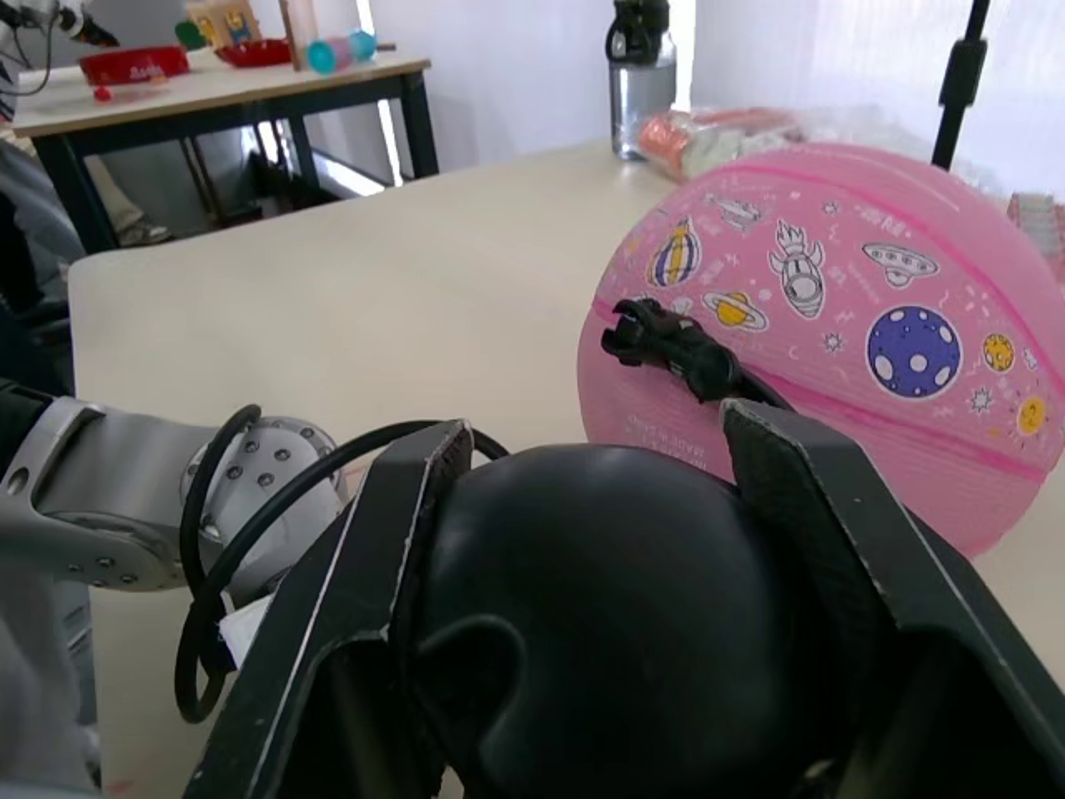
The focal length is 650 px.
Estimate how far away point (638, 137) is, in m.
0.793
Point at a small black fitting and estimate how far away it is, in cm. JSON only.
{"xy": [666, 342], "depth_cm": 18.3}
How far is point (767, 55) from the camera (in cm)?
86.5
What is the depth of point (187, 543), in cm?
22.1
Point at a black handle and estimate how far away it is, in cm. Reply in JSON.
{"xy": [584, 615], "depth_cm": 6.2}
